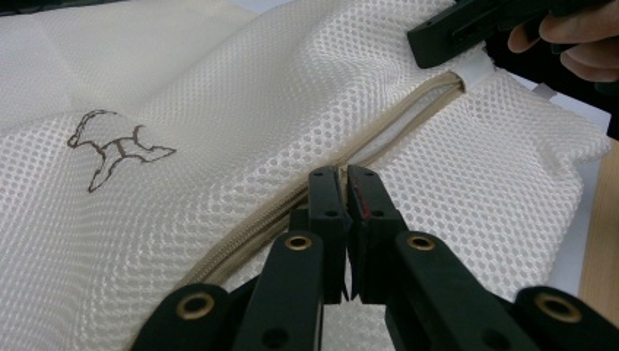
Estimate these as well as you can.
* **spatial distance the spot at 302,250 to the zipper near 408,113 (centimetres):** 10.7
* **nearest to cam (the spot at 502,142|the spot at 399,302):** spot at 399,302
